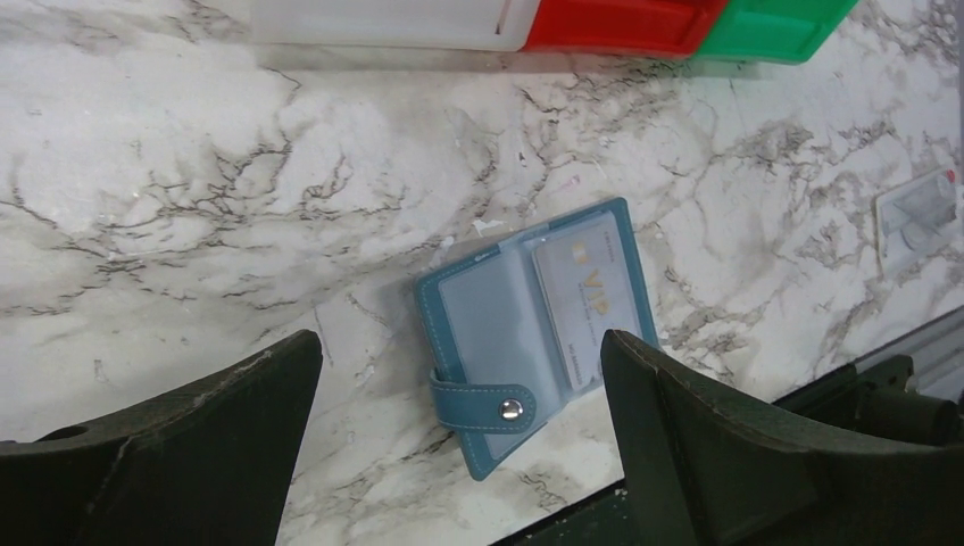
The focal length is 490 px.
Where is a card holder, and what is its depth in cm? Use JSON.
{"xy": [516, 330], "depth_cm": 25.9}
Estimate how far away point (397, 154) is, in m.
0.239
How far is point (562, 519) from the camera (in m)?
0.297
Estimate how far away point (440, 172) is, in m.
0.250
